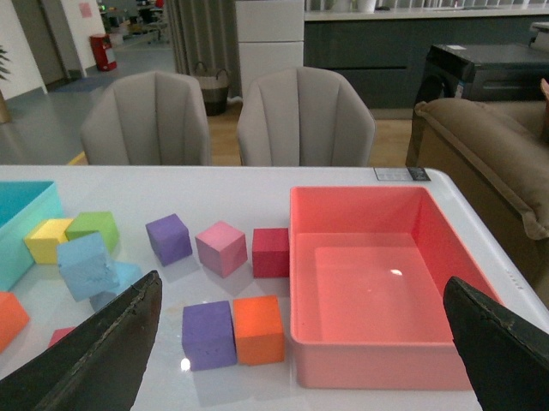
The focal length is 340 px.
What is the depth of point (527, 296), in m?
0.54
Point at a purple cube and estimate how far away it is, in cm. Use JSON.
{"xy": [208, 334], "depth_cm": 41.7}
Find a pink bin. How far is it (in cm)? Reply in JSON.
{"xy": [376, 252], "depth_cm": 62.9}
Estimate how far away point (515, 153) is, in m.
1.07
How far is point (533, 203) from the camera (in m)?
0.92
